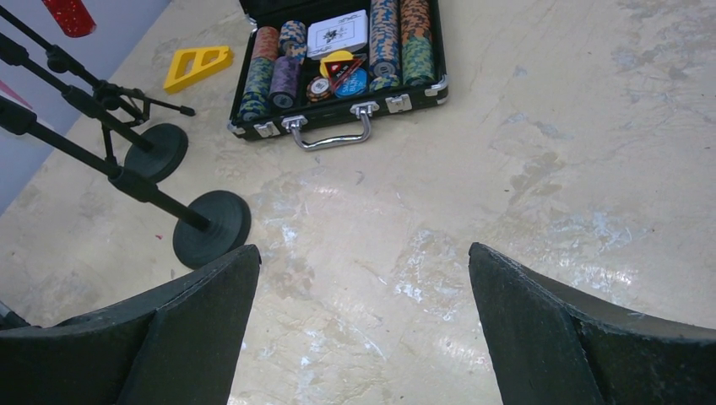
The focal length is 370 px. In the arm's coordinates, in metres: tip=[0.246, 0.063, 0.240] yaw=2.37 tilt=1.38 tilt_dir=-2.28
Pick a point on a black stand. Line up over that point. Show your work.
Black stand: pixel (212, 228)
Where the gripper would land: (441, 361)
Error right in the image ≈ -0.262 m
Error up in the image ≈ 0.166 m
Image right, in the arm's axes = (cos(yaw), sin(yaw)) = (cos(2.37), sin(2.37)) = (-0.717, 0.697)
Image up, in the arm's axes = (-sin(yaw), cos(yaw)) = (-0.697, -0.717)
Move = error right × image right + error up × image up = -0.262 × (-0.717, 0.697) + 0.166 × (-0.697, -0.717) = (0.072, -0.302) m
New position = tip + move = (0.246, 0.063) + (0.072, -0.302) = (0.318, -0.239) m
Length of the move = √(0.072² + (-0.302)²) = 0.310 m
Already lined up (within 0.02 m)? 0.310 ≥ 0.02, so no
